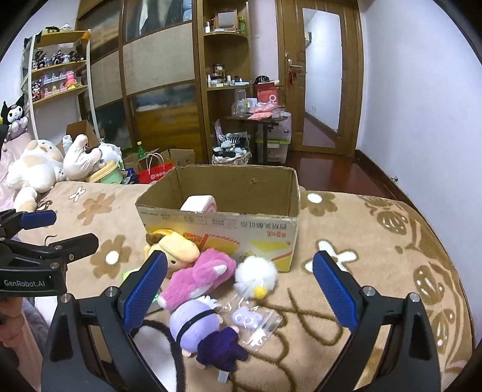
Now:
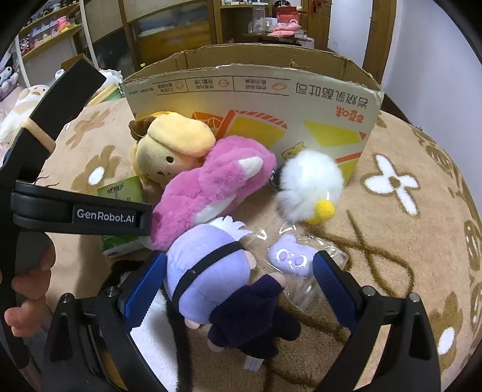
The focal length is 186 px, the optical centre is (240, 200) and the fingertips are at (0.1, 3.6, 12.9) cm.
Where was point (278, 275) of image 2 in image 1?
[235, 327]
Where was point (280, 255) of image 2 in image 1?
[237, 318]
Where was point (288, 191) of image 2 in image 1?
[238, 283]
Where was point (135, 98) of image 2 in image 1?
[145, 216]
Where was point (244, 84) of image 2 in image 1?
[212, 222]
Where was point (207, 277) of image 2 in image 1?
[195, 326]
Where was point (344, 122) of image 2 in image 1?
[274, 238]
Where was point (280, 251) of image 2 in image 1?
[237, 315]
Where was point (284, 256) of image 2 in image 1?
[239, 318]
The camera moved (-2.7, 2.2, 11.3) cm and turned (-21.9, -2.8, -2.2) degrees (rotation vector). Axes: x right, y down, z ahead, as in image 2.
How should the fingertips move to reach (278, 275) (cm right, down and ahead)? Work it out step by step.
Match in image 1: (235, 327)
Lens distortion: too large to triangulate
Estimated depth ≈ 11.3 cm
Right of the camera ≈ 2.5 cm
Down from the camera ≈ 4.9 cm
Offset = (right, down, depth) - fingertips = (2.5, 4.9, 11.3) - (0.1, 3.6, 12.9) = (2.4, 1.3, -1.6) cm
Between the fingers? maybe
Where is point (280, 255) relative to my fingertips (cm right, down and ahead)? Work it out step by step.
Match in image 1: (237, 318)
Lens distortion: too large to triangulate
Estimated depth ≈ 13.4 cm
Right of the camera ≈ 3.1 cm
Down from the camera ≈ 4.2 cm
Offset = (right, down, depth) - fingertips = (3.1, 4.2, 13.4) - (0.1, 3.6, 12.9) = (3.0, 0.6, 0.5) cm
Between the fingers? maybe
